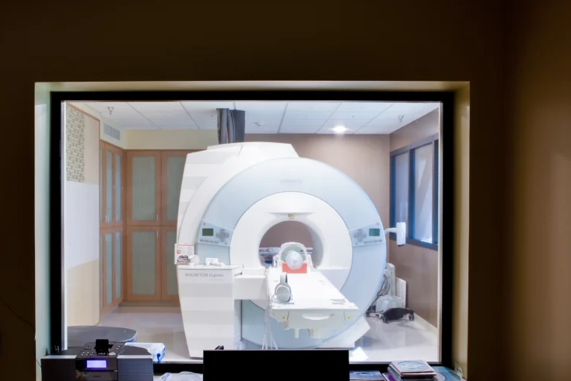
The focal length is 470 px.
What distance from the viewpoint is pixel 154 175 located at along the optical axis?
2207mm

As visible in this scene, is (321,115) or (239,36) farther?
(321,115)

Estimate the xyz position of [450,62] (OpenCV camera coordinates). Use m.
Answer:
(0.59, -0.46, 1.75)

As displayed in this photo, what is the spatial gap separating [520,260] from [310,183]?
927 millimetres

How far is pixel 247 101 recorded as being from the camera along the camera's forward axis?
6.20 ft

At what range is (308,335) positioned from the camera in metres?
2.20

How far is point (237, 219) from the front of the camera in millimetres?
2243

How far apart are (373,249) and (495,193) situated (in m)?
0.64

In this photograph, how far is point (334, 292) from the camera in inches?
81.5

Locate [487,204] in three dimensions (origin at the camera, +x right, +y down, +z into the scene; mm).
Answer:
(729, 51, 1760)

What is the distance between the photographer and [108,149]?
2.10 m

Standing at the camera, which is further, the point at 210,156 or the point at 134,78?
the point at 210,156

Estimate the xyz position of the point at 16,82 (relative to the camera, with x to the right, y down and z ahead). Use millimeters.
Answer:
(-974, -391, 1658)

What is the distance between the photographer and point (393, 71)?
1.73 meters

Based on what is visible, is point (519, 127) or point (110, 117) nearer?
point (519, 127)

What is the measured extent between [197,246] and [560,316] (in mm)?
1494

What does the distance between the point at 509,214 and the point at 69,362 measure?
5.45 ft

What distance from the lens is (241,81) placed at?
5.62 feet

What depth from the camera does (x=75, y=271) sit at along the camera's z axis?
1913 mm

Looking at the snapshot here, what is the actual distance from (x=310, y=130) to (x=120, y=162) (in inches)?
35.1

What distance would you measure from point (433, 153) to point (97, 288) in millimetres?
1604
